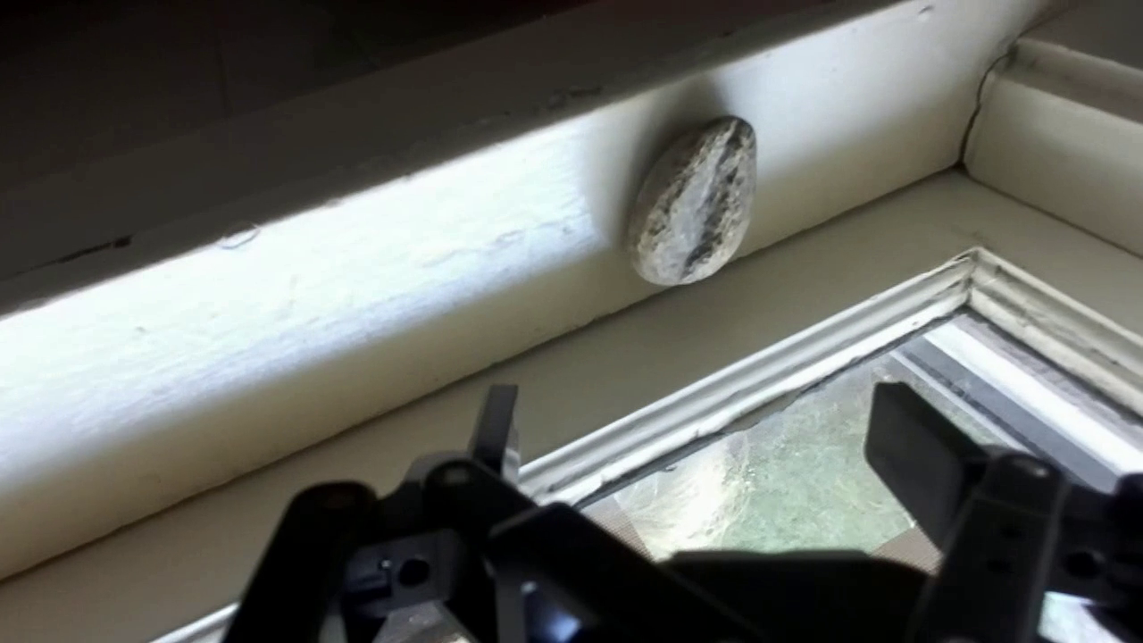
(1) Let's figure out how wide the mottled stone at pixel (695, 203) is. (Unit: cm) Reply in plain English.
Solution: A gripper closing on the mottled stone at pixel (695, 203) needs an opening of about 3.8 centimeters.
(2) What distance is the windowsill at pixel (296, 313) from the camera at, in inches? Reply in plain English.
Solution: Looking through the camera, the windowsill at pixel (296, 313) is about 7.6 inches away.
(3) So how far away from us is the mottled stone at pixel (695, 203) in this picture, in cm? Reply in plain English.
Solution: From the viewpoint of this photo, the mottled stone at pixel (695, 203) is 20.3 centimeters away.
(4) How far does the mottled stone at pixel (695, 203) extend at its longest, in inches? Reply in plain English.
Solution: Judging from the image, the mottled stone at pixel (695, 203) is about 2.3 inches long.
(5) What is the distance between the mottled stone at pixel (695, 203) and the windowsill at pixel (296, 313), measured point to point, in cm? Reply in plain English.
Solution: The distance separating the mottled stone at pixel (695, 203) and the windowsill at pixel (296, 313) is roughly 12.5 centimeters.
